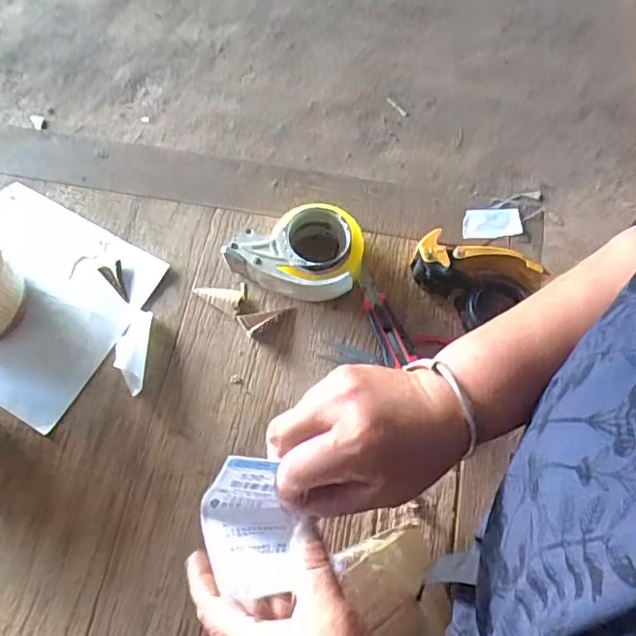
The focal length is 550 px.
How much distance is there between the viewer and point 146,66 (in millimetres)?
1441

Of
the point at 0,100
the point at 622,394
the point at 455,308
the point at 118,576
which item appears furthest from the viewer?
the point at 0,100

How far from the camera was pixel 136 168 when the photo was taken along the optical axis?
0.74 metres

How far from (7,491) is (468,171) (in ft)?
4.82

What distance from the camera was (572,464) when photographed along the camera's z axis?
0.22 m

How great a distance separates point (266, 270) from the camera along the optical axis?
25.50 inches

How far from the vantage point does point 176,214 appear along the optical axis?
737 mm

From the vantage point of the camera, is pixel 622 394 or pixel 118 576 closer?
pixel 622 394

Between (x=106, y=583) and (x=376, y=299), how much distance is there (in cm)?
45.0

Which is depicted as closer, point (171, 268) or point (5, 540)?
point (5, 540)

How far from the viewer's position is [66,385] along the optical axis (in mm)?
660

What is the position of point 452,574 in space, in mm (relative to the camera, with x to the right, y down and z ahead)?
(104, 198, 423)

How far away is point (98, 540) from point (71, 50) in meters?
1.32

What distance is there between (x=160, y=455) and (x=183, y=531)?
0.09m

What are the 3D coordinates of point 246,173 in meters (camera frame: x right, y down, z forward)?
(-0.099, -0.201, 0.759)

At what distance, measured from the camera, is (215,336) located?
0.69 metres

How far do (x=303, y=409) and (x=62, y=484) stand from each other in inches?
17.31

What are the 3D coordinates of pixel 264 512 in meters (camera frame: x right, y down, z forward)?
(-0.035, 0.127, 0.359)

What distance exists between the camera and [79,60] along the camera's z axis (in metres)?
1.44

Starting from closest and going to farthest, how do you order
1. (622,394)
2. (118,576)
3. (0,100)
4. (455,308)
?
(622,394) → (118,576) → (455,308) → (0,100)

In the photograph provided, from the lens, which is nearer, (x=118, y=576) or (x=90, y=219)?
(x=118, y=576)

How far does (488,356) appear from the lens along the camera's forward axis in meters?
0.33

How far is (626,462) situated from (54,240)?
0.70 meters
